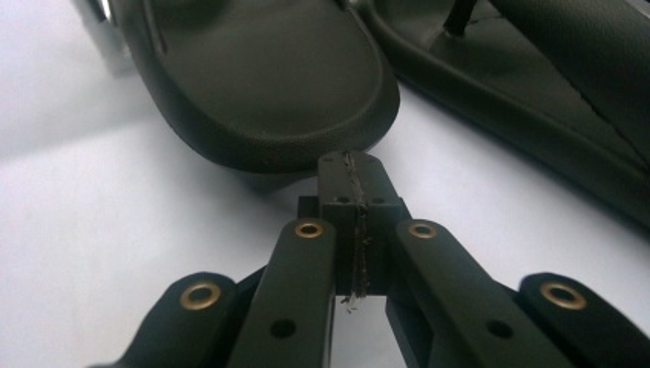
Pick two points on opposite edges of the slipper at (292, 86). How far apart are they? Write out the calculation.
True span ≈ 8.8 cm
Endpoints: (147, 86), (396, 86)
Span in pixels = 396 - 147 = 249 px
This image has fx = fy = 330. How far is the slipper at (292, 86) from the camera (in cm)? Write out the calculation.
Distance from the camera = focal length × true span / span in pixels = 330 × 8.8 / 249 = 11.7 cm
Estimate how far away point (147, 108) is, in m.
0.163
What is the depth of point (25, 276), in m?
0.119
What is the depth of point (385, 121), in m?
0.118
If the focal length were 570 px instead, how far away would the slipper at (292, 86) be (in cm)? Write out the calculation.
Distance from the camera = focal length × true span / span in pixels = 570 × 8.8 / 249 = 20.1 cm
